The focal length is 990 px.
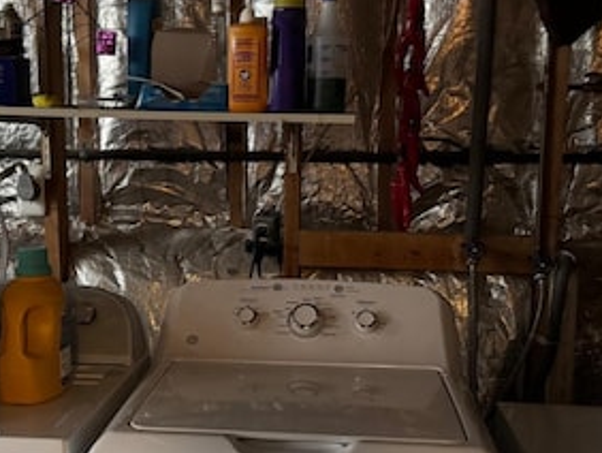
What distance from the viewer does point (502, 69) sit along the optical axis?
2.58 meters

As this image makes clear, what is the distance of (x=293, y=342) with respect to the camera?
1883 mm

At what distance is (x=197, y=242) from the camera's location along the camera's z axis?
261 cm

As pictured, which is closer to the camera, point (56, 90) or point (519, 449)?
point (519, 449)

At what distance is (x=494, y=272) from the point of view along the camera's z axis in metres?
2.35

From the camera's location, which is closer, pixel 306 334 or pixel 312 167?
pixel 306 334

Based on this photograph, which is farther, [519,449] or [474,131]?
[474,131]

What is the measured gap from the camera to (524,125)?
102 inches

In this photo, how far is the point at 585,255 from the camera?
2.58 metres

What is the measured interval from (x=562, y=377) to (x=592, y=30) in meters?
0.87

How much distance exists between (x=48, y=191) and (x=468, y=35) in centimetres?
113

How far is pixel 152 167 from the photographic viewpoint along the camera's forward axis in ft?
8.80

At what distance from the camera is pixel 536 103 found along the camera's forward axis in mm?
2587

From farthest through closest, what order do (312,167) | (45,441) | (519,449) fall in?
(312,167) > (519,449) > (45,441)

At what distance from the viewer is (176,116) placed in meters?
2.03

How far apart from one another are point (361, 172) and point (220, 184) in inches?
14.9

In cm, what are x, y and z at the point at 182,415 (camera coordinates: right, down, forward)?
(-19, 30, 153)

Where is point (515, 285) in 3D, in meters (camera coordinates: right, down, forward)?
(0.55, 0.15, 2.60)

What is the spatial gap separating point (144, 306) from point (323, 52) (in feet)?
3.16

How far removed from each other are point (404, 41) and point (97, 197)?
95 centimetres

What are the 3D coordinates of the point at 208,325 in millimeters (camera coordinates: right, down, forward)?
(-182, 194, 1905)

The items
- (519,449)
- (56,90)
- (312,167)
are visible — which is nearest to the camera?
(519,449)

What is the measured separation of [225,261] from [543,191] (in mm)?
818
